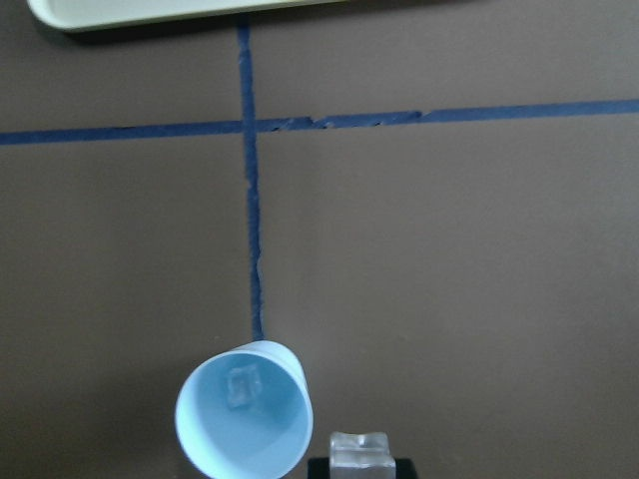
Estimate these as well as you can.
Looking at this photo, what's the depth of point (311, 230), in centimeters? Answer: Roughly 34.4 cm.
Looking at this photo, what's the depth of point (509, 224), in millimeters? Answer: Roughly 339 mm.
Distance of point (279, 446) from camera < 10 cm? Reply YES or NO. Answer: NO.
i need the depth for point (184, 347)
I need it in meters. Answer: Roughly 0.346 m.
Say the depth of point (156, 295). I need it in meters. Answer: Roughly 0.347 m.
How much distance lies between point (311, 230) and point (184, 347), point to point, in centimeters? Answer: Roughly 13.0 cm.
